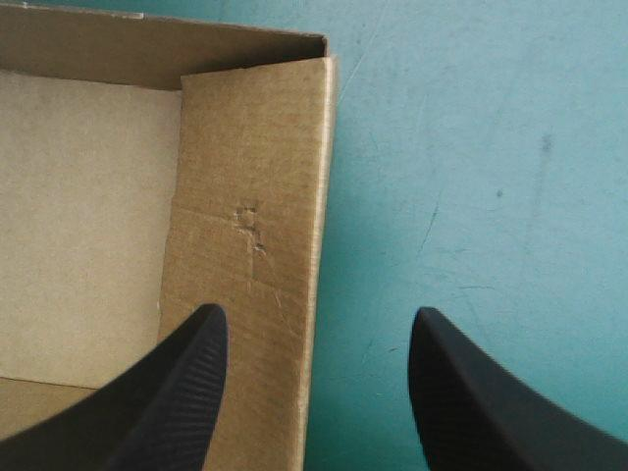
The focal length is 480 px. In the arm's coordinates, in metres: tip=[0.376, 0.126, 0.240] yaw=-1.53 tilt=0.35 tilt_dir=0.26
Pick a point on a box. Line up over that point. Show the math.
Box: at (167, 141)
Spot straight below the gripper: (336, 264)
Gap right in the picture ≈ -0.095 m
Gap up in the picture ≈ 0.068 m
Picture right, in the arm's axes = (cos(yaw), sin(yaw)) = (cos(-1.53), sin(-1.53)) = (0.041, -0.999)
Picture up, in the arm's axes = (-sin(yaw), cos(yaw)) = (0.999, 0.041)
Move = gap right × picture right + gap up × picture up = -0.095 × (0.041, -0.999) + 0.068 × (0.999, 0.041) = (0.064, 0.098) m
Goal = tip + move = (0.376, 0.126) + (0.064, 0.098) = (0.440, 0.224) m
Length of the move = √(0.064² + 0.098²) = 0.117 m
Lined up before the move (within 0.02 m)? 0.117 ≥ 0.02, so no
